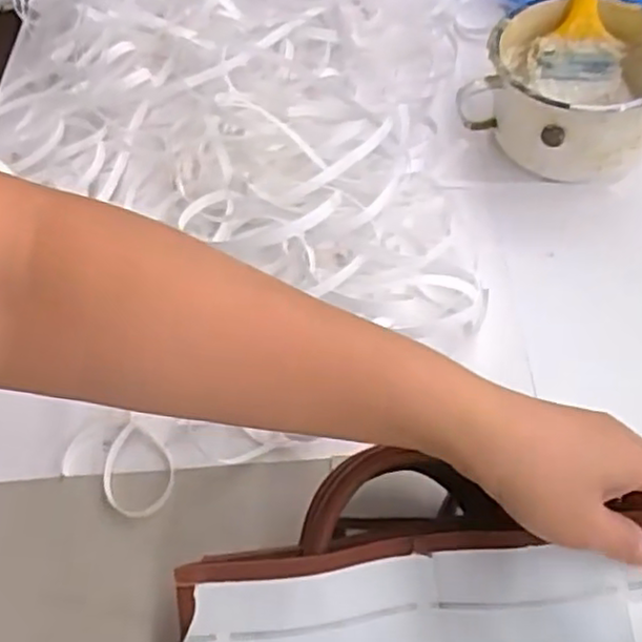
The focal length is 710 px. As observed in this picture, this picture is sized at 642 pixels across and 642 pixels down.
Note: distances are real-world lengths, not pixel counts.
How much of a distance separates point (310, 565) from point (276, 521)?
0.114m

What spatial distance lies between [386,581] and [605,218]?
13.93 inches

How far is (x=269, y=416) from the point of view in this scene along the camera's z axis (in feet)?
1.002

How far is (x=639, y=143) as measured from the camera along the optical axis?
533 millimetres

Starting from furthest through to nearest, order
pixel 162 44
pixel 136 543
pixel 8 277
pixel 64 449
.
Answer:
pixel 162 44 → pixel 64 449 → pixel 136 543 → pixel 8 277

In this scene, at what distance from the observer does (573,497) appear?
29.3cm

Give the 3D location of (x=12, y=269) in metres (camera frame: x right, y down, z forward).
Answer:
(-0.110, -0.019, 0.261)

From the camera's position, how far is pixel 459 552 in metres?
0.339

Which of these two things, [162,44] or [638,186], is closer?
[638,186]

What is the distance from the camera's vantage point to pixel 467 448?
0.291 meters

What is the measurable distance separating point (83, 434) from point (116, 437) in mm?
23

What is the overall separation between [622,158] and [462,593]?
36.6 centimetres

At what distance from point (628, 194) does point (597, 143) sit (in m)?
0.057

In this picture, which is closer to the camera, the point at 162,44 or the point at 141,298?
the point at 141,298

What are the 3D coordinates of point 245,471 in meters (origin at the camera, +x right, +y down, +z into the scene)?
(-0.048, 0.097, 0.470)

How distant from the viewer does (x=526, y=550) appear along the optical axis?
32.9cm

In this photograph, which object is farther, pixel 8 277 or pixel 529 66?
pixel 529 66

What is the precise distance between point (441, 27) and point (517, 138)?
7.75 inches

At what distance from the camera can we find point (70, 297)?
26.9cm

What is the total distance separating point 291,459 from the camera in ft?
1.539

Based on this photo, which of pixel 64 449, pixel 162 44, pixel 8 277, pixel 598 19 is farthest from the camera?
pixel 162 44

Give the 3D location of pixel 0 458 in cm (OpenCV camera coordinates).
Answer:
(-21.6, 9.2, 50.3)

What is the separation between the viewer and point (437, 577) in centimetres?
34.0
